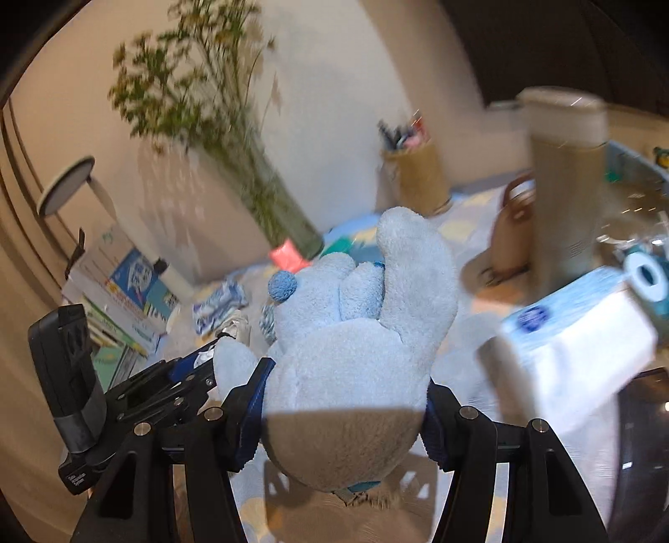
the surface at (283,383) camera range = 9 cm
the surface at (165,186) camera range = 43 cm
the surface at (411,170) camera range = 34 cm
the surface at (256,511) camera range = 18 cm
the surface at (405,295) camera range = 9 cm
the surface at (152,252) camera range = 49 cm
